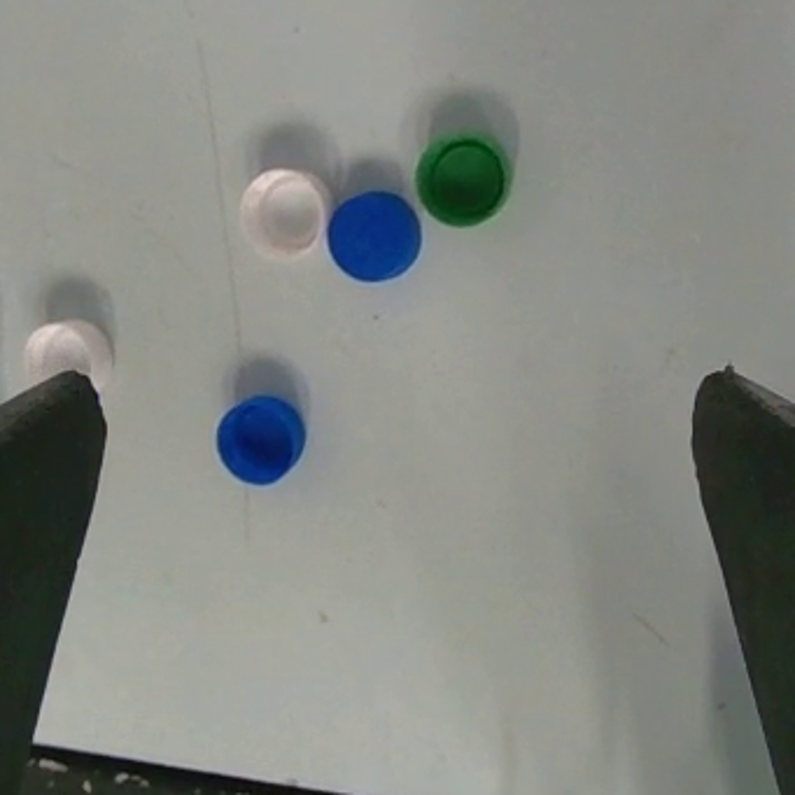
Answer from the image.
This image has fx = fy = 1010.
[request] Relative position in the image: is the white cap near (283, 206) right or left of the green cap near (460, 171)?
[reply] Left.
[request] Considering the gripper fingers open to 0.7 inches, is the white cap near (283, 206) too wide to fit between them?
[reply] Yep.
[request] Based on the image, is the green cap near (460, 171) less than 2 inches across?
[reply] Yep.
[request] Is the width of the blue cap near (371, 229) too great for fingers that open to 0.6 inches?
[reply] Yep.
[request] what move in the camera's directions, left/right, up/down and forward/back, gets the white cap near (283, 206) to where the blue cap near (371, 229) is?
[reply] Right 1.2 inches; down 0.3 inches; back 0.5 inches.
